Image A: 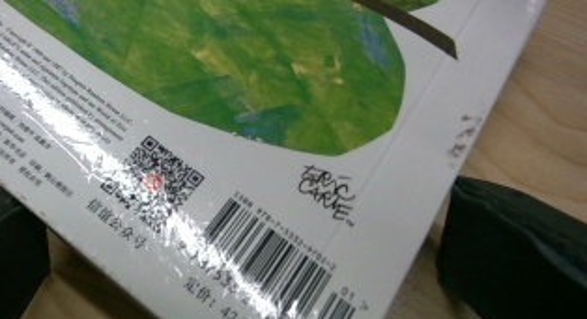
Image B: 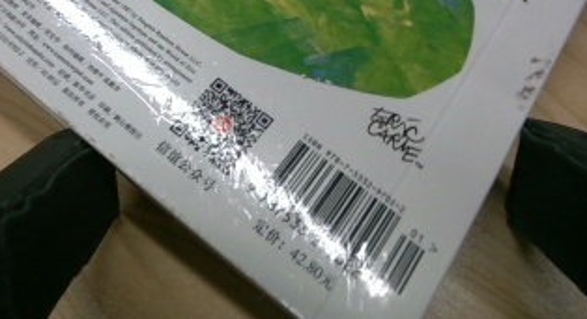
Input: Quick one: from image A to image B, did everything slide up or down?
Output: Up.
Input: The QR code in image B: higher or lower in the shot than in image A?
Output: Higher.
